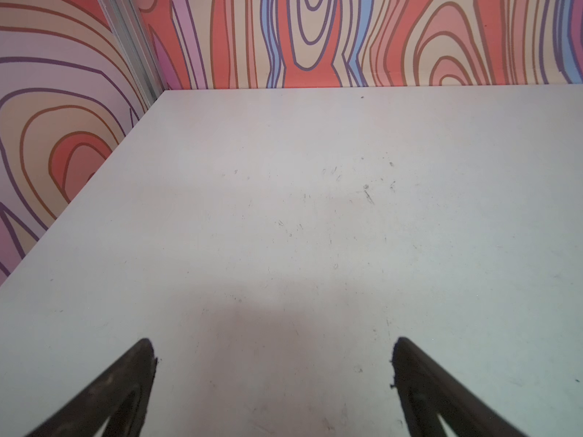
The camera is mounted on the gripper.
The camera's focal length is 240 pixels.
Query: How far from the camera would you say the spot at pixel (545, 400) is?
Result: About 14.5 cm.
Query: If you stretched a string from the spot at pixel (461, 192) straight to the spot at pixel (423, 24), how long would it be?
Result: About 25.0 cm.
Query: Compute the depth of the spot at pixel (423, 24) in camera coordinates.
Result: About 34.5 cm.
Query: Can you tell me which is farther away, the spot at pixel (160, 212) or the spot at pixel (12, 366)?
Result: The spot at pixel (160, 212).
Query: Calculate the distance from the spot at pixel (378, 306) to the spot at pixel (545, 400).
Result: About 9.0 cm.
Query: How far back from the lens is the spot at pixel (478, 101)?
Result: About 33.3 cm.
